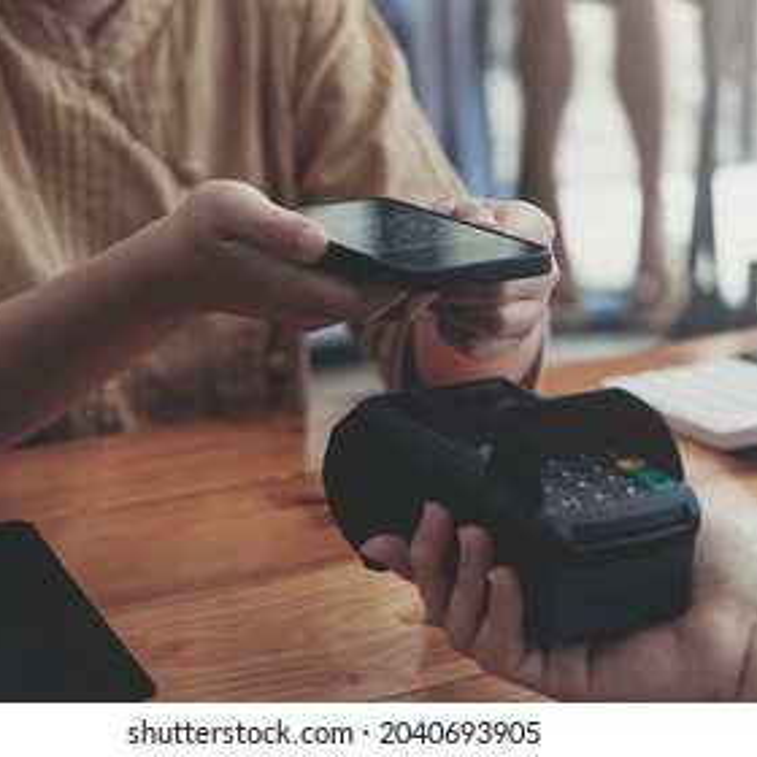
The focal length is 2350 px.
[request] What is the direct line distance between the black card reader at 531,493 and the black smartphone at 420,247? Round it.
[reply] 16 cm
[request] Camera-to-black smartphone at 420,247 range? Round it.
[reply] 108 cm
